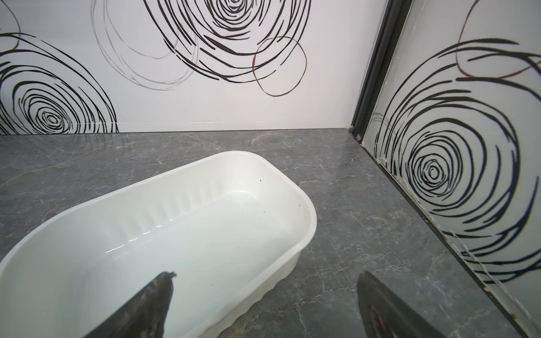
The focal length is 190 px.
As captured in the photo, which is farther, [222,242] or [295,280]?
[222,242]

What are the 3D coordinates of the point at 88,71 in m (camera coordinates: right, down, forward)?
(-0.386, -0.198, 0.414)

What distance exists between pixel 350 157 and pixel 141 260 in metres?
0.367

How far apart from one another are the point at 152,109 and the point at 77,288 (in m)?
0.381

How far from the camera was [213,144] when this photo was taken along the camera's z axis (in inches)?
16.13

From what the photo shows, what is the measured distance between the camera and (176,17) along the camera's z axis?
0.375m

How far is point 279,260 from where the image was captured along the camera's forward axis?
14.8cm

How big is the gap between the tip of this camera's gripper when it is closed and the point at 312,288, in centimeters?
12.9

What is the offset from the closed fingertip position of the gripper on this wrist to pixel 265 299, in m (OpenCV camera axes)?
(-0.001, 0.070, 0.091)

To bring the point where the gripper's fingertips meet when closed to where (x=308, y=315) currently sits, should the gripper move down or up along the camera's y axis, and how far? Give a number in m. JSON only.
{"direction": "down", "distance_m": 0.078}

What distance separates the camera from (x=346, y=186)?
1.022ft

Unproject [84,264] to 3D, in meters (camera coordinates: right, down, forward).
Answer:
(-0.191, 0.095, 0.199)

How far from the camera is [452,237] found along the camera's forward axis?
11.19 inches

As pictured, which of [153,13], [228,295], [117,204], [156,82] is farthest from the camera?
[156,82]

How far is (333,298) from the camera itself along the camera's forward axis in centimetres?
18.8

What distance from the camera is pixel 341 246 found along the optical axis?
0.758 ft

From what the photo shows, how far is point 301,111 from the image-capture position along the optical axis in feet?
1.590

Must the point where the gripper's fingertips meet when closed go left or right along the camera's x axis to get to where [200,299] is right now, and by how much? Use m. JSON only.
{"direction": "left", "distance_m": 0.062}

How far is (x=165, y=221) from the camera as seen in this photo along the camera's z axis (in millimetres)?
241

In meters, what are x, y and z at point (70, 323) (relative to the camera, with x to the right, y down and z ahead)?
(-0.171, 0.127, 0.166)

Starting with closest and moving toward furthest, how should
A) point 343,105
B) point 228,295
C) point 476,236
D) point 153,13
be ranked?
point 228,295 → point 476,236 → point 153,13 → point 343,105

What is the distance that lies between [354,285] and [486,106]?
27.1cm

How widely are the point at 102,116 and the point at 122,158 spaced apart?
190 millimetres

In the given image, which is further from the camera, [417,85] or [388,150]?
[388,150]

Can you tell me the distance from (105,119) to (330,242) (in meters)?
0.566

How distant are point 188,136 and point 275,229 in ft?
0.978

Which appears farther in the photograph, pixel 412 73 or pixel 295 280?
pixel 412 73
